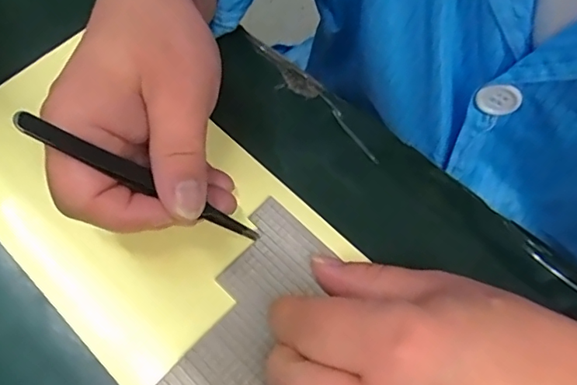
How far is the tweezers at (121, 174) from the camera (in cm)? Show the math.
Edge pixels: (13, 116), (256, 238)
Actual size across the line of sight ~ 11.5 cm
Size in the image = sqrt((256 - 13)**2 + (238 - 116)**2) = 272 px
Focal length ~ 530 px
Depth = focal length * actual size / size in the image = 530 * 11.5 / 272 = 22.4 cm
